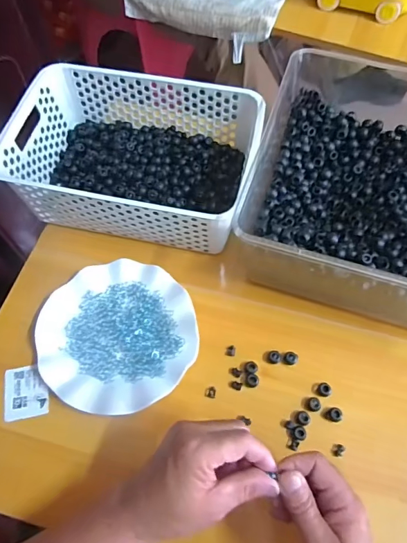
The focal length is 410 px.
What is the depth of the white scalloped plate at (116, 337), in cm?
49.6
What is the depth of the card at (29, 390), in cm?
48.0
